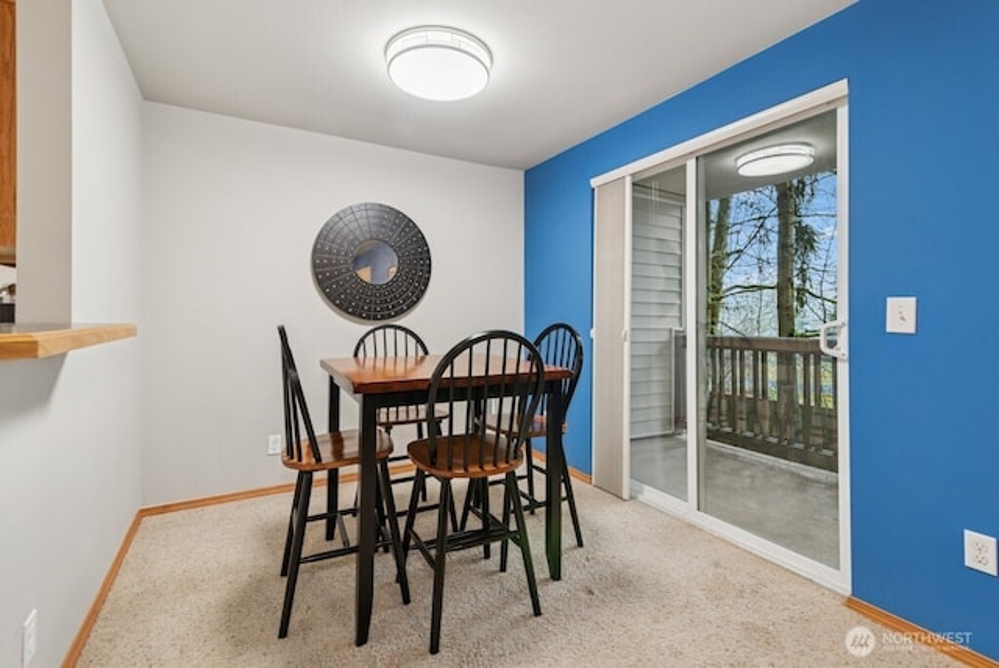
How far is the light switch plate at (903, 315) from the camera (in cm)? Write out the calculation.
Edge pixels: (901, 296), (901, 334)
True size ~ 13.8 cm
Apparent size = 334 - 296 = 38 px
Focal length ~ 480 px
Distance = focal length * true size / apparent size = 480 * 13.8 / 38 = 174.3 cm
